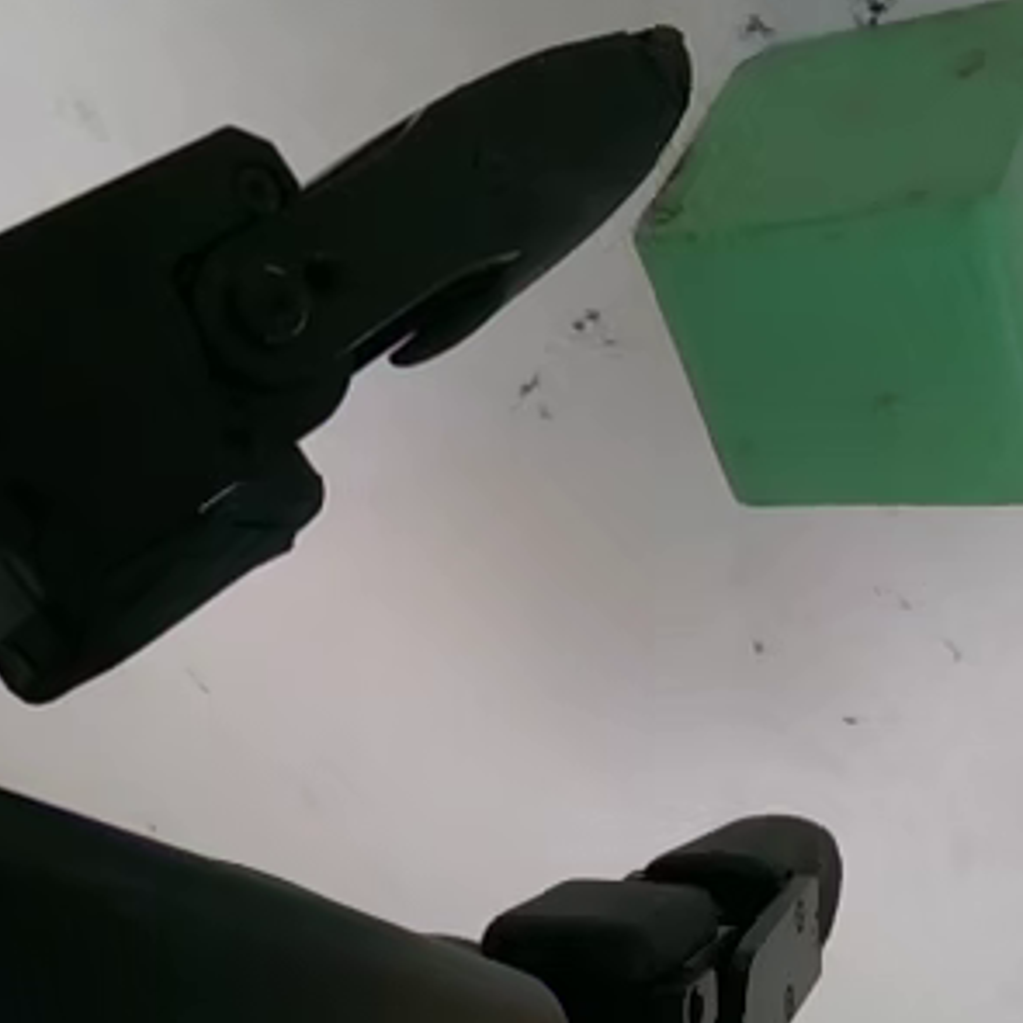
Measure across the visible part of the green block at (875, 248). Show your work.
Physical span ≈ 6.8 cm
Endpoints: (842, 32), (916, 505)
Span in the image = √((916 − 842)² + (505 − 32)²) = 479 px
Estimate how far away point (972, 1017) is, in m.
0.398
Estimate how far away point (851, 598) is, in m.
0.287
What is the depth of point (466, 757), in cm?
42.1
